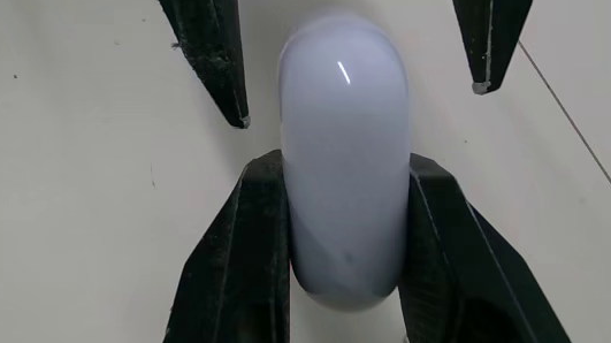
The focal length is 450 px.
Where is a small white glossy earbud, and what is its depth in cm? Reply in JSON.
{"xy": [345, 134], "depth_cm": 6.8}
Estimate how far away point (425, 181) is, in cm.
7.4
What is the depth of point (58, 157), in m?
0.175
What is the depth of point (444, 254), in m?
0.062
